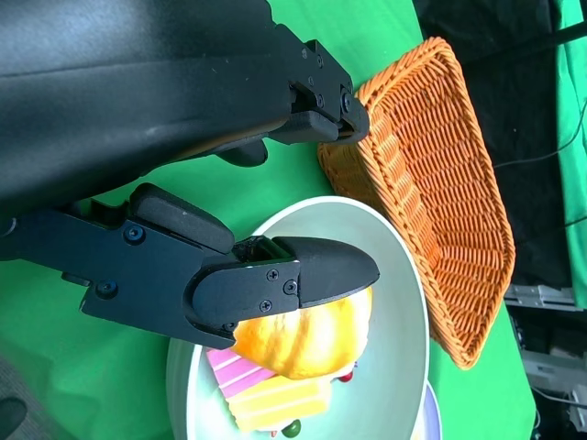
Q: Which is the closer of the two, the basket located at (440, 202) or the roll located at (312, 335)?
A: the roll
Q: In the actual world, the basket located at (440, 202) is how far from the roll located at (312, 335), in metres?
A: 0.314 metres
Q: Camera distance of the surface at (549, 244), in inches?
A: 33.4 inches
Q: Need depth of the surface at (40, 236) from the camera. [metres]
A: 0.073 metres
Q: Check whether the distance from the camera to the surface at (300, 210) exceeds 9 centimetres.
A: yes
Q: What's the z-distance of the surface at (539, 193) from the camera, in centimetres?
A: 80.1 centimetres
